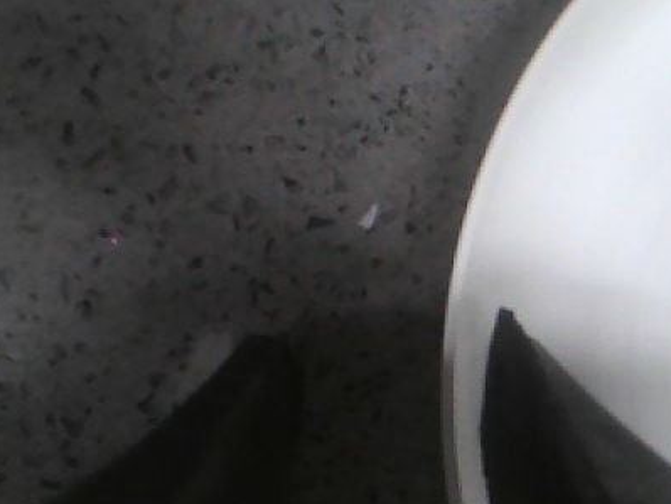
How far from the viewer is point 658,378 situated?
14.6 cm

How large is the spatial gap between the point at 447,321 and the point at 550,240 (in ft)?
0.077

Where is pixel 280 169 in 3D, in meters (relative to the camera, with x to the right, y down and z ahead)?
(-0.009, -0.014, 0.137)

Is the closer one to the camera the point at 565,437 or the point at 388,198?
the point at 565,437

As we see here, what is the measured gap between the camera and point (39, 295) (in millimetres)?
129

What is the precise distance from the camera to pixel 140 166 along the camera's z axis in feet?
0.432

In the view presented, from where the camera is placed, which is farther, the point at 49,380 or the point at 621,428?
the point at 49,380

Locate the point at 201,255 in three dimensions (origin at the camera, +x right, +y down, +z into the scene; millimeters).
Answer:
(-21, 0, 133)

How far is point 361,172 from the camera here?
140 mm

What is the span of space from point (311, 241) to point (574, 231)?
4.6 centimetres

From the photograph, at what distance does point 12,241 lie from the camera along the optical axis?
0.128 metres

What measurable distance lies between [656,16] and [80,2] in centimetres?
9.6

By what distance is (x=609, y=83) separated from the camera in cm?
14.0

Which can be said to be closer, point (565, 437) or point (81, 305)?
point (565, 437)

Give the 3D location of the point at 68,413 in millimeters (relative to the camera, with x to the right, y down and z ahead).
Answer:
(-40, 24, 129)

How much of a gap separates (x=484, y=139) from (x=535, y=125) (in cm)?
1.0

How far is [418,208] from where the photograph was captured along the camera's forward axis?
14.2cm

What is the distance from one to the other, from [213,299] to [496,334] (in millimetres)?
45

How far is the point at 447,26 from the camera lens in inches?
5.62

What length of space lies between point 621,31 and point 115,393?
0.102m

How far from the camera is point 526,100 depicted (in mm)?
135
